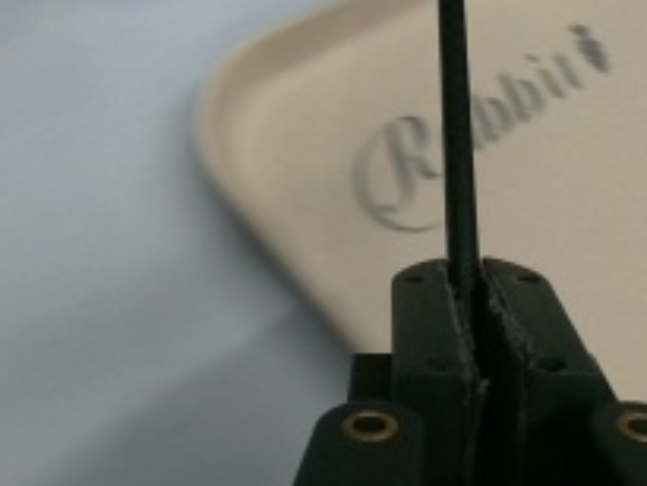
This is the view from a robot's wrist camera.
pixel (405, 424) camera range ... 7.0 centimetres
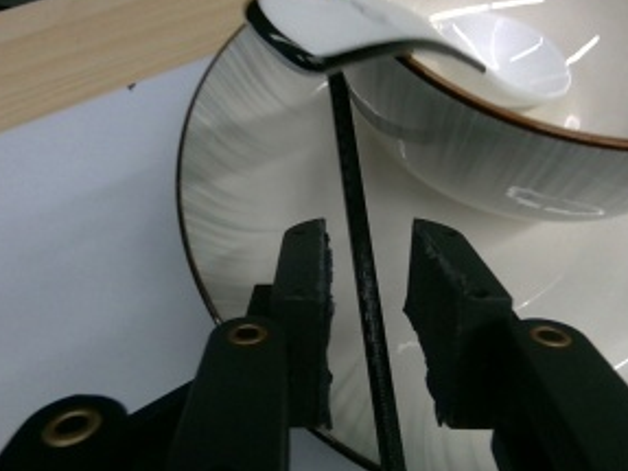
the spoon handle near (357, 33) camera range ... 7.2 centimetres
